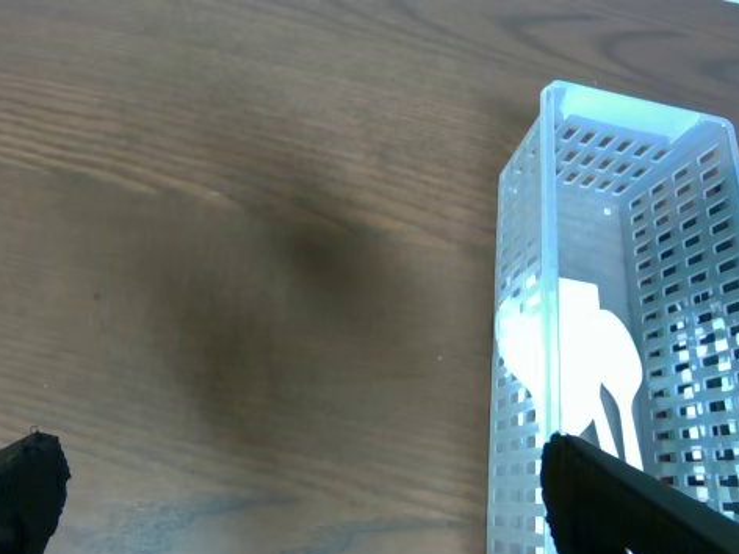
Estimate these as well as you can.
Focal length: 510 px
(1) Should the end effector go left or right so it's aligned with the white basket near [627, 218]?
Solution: Right for the white basket near [627, 218].
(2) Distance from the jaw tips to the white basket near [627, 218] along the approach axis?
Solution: 30.3 cm along the approach axis.
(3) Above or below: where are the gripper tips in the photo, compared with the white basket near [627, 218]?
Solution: The gripper tips appear below the white basket near [627, 218] in the photo.
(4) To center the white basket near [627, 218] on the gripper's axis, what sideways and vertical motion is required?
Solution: The gripper should go 25.5 cm to the right and 5.6 cm down.
